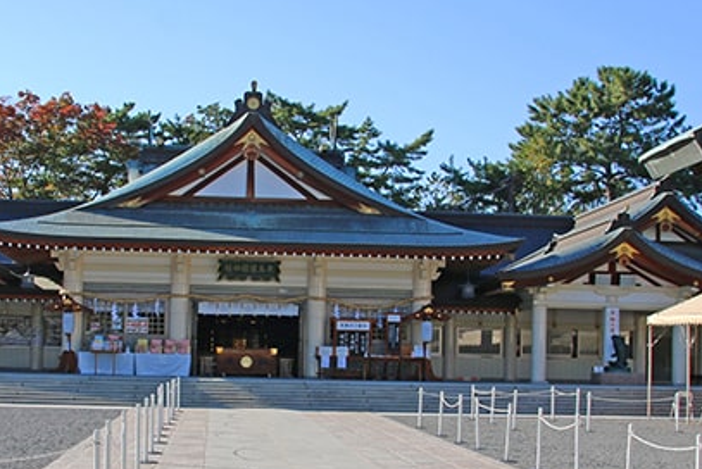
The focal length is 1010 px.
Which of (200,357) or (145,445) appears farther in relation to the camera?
(200,357)

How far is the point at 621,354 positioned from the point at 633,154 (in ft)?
75.4

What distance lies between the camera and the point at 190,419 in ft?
64.2

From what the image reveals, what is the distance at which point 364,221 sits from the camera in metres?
31.5

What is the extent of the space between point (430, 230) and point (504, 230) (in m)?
9.91

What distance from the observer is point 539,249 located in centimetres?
3923

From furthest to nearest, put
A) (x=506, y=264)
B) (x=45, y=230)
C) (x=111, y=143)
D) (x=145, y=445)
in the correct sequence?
1. (x=111, y=143)
2. (x=506, y=264)
3. (x=45, y=230)
4. (x=145, y=445)

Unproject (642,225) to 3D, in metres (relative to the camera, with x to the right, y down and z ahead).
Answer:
(9.65, -0.27, 34.43)

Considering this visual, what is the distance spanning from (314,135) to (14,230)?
84.3 feet

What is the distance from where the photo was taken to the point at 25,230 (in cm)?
2867

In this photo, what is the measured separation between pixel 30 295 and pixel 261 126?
9086 mm

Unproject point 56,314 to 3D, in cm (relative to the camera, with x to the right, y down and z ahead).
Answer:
(-957, 259, 3226)

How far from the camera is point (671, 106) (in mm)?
54022

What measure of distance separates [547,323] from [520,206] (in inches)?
887

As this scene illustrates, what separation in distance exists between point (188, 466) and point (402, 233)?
19.0 meters

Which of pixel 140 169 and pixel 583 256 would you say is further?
pixel 140 169

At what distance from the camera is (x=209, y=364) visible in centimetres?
3251

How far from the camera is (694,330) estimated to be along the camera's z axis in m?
33.3

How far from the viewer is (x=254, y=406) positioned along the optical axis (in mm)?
24218

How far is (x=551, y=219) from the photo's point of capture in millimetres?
40946

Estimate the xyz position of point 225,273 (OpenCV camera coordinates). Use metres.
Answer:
(-3.78, 1.17, 30.18)

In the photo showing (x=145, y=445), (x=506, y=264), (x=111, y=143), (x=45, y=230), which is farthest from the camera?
(x=111, y=143)

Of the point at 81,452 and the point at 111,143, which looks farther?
the point at 111,143
